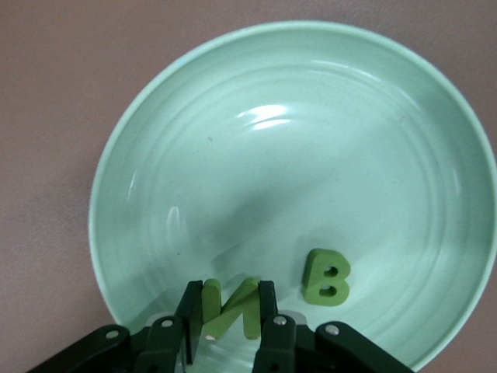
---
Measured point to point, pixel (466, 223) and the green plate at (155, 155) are 6.4 inches apart.
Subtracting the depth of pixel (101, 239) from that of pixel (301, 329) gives -1.0 inches.
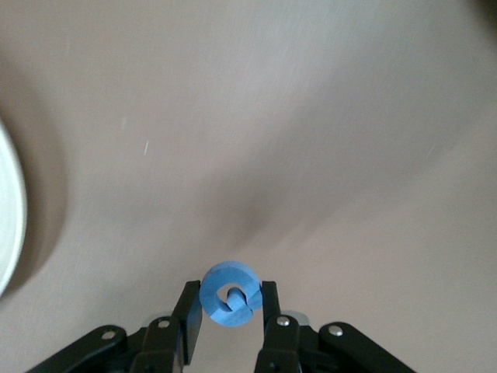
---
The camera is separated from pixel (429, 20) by 7.7 inches.
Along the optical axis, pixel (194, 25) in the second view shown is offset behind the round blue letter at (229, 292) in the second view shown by 1.3 inches.
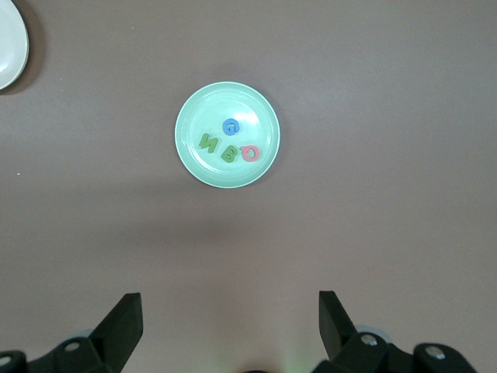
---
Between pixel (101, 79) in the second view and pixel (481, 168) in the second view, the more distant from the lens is pixel (481, 168) in the second view.
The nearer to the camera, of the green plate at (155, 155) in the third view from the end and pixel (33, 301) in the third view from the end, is the green plate at (155, 155) in the third view from the end.
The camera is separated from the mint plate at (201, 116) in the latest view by 22.9 inches.
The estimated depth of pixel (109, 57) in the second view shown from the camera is 7.2 inches.
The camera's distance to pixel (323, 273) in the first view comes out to 6.5 inches.
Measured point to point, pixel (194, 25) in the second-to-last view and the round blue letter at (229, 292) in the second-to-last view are 6.2 inches apart.
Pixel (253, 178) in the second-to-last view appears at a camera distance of 8.0 inches.
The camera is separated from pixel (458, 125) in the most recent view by 22.7 inches.
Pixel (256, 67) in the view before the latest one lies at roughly 7.5 inches from the camera.
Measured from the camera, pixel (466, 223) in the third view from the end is 6.0 inches away.
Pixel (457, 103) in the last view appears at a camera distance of 22.4 inches.
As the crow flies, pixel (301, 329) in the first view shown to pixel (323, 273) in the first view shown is 2.0 inches.
